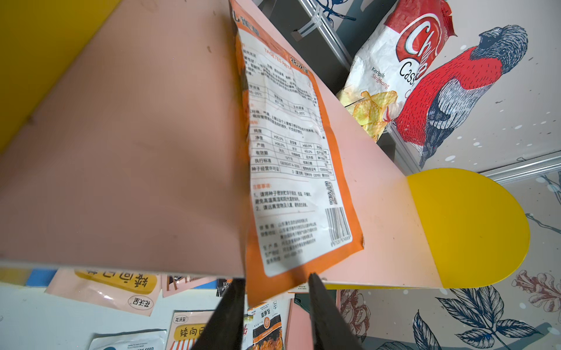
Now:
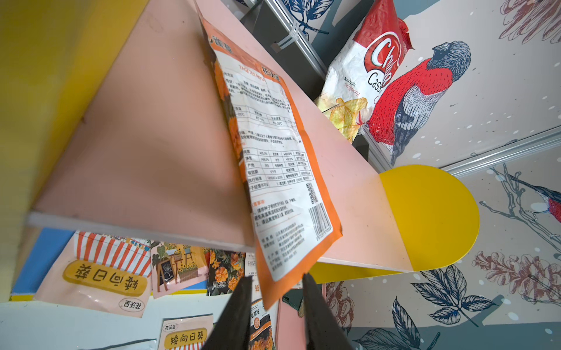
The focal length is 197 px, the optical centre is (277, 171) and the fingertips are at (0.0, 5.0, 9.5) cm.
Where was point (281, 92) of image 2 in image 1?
[308, 84]
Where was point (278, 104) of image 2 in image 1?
[302, 95]
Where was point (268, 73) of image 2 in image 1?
[297, 64]
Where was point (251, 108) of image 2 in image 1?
[270, 91]
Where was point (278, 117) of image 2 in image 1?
[301, 107]
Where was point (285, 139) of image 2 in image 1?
[307, 130]
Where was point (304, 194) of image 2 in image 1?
[322, 192]
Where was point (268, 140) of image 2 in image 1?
[285, 126]
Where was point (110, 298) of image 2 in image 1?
[119, 295]
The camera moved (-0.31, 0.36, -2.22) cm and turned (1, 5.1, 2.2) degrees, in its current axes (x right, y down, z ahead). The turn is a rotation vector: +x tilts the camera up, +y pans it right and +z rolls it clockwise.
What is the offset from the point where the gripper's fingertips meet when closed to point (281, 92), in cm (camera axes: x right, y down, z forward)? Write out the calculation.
Match in image 1: (308, 84)
Lens distortion: small
Without the rotation = (308, 84) rotated by (-1, -5.1, -2.2) degrees = (287, 88)
Parallax in x = 287 - 281 = 6 px, too small to triangulate
Estimated depth: about 17.9 cm
Right of the camera: about 0.4 cm
Down from the camera: about -6.7 cm
Offset = (right, down, depth) - fingertips = (0.4, -6.7, 17.9) - (0.0, 5.0, 9.5) = (0.4, -11.7, 8.4) cm
Between the fingers? no
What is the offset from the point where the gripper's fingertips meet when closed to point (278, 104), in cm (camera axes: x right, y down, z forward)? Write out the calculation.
Match in image 1: (302, 95)
Lens distortion: small
Without the rotation = (302, 95) rotated by (-1, -5.1, -2.2) degrees = (281, 99)
Parallax in y = 99 - 104 = -5 px, too small to triangulate
Estimated depth: about 16.5 cm
Right of the camera: about 0.1 cm
Down from the camera: about -5.2 cm
Offset = (right, down, depth) - fingertips = (0.1, -5.2, 16.5) - (0.0, 5.0, 9.5) = (0.1, -10.2, 7.0) cm
Between the fingers? no
